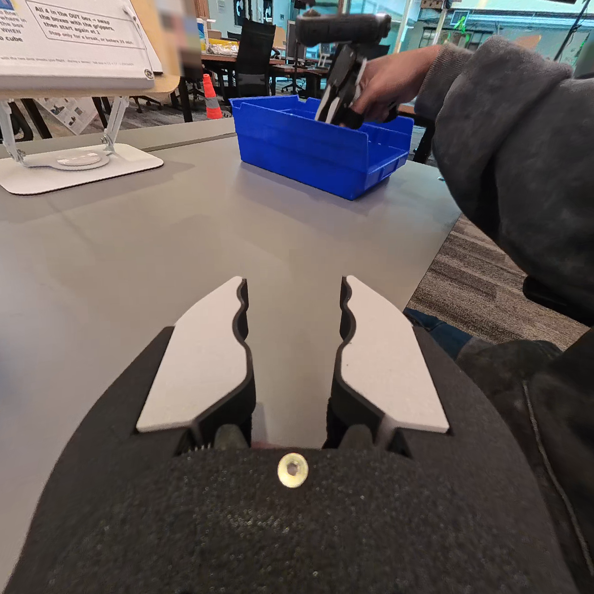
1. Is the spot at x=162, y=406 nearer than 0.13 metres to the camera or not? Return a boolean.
True
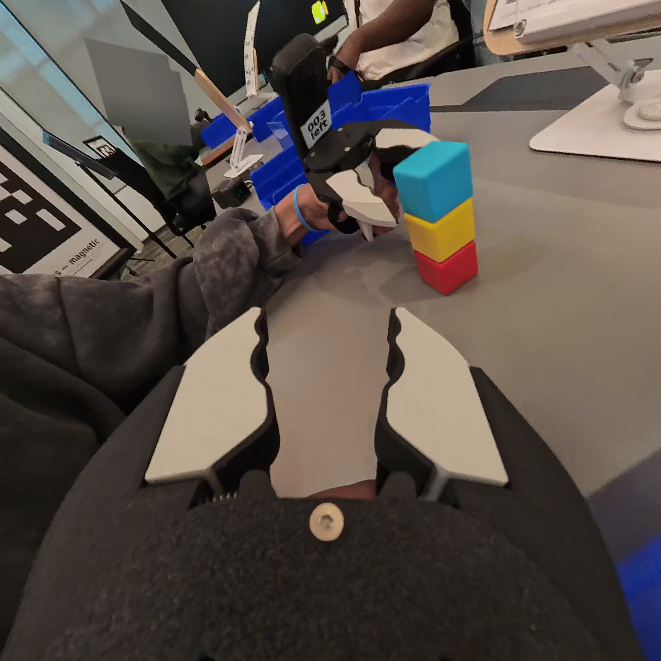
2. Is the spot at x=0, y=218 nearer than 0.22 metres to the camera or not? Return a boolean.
False
